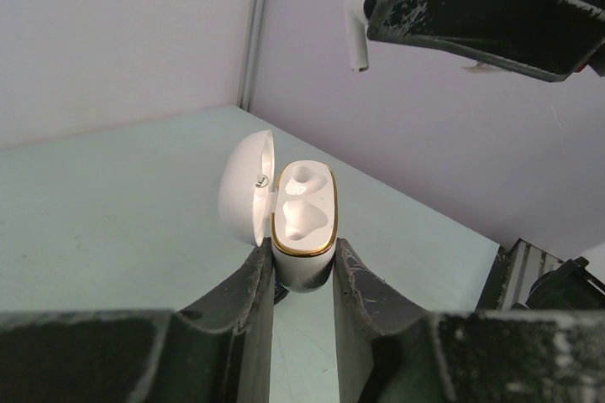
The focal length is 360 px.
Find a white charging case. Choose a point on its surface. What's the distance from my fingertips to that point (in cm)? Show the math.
Where the fingertips would meet: pixel (307, 245), depth ≈ 14.9 cm
White charging case: pixel (299, 205), depth ≈ 13.0 cm
Forward = object depth − fingertip depth = 13.0 − 14.9 = -1.9 cm
Right of the fingertips ≈ -0.3 cm
Down from the fingertips ≈ -1.7 cm
Straight-line distance = √(forward² + right² + down²) = √((-1.9)² + (-0.3)² + (-1.7)²) = 2.6 cm
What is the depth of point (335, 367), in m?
0.389
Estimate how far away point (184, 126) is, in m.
0.774
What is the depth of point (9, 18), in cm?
49.6
